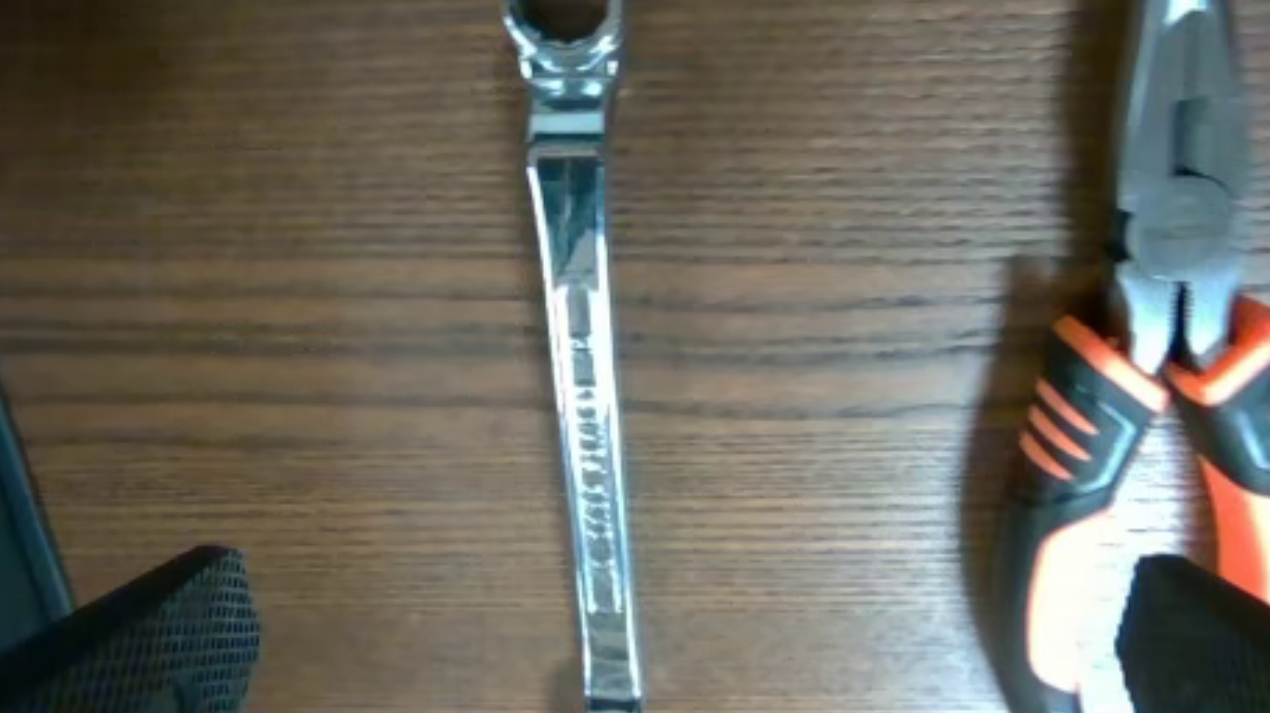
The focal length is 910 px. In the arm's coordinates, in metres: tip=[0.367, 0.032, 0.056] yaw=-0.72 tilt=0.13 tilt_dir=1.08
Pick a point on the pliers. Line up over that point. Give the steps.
Pliers: pixel (1198, 349)
Going straight down, the gripper lands at: (698, 357)
Gap right in the picture ≈ 0.077 m
Gap up in the picture ≈ 0.009 m
Picture right, in the arm's axes = (cos(yaw), sin(yaw)) = (cos(-0.72), sin(-0.72)) = (0.752, -0.659)
Picture up, in the arm's axes = (-sin(yaw), cos(yaw)) = (0.659, 0.752)
Move = gap right × picture right + gap up × picture up = 0.077 × (0.752, -0.659) + 0.009 × (0.659, 0.752) = (0.064, -0.044) m
Goal = tip + move = (0.367, 0.032) + (0.064, -0.044) = (0.431, -0.012) m
Length of the move = √(0.064² + (-0.044)²) = 0.078 m
Lined up to begin with (within 0.02 m)? 0.078 ≥ 0.02, so no
